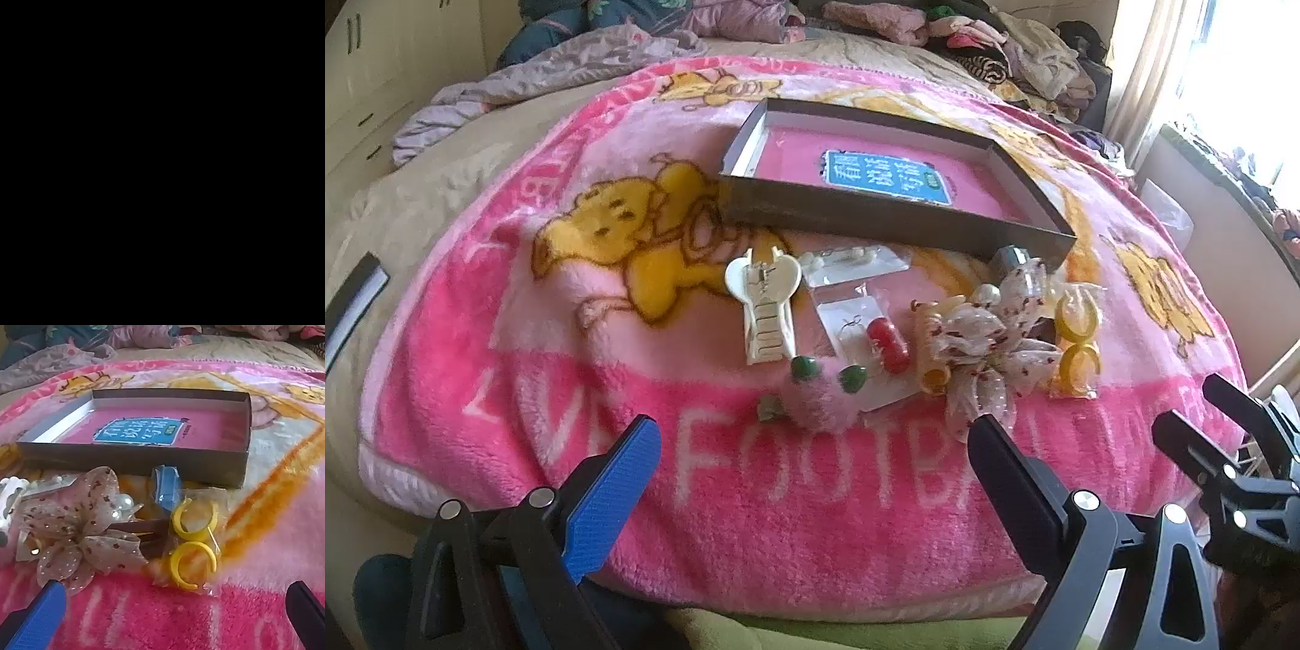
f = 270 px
Input: How far away from the viewer does the spot at 267,521 sit?
Output: about 9.5 inches
Input: Measure how far the blue clip near 168,483 and the spotted fabric flower clip near 81,534 are from each other.
Output: about 3.7 inches
Input: Find the depth of the bag near 194,542.
Output: about 8.0 inches
Input: Let me know how far beyond the shallow brown box near 134,463 the spot at 146,351 sits along the viewing direction.
Output: about 35.8 inches
Input: What's the distance from my viewpoint to the spot at 278,544?
Output: about 8.7 inches
Input: Depth reading at the pink fluffy clip near 0,538?
Output: about 8.6 inches
Input: What's the distance to the spot at 284,550 from the camera position?
Output: about 8.5 inches
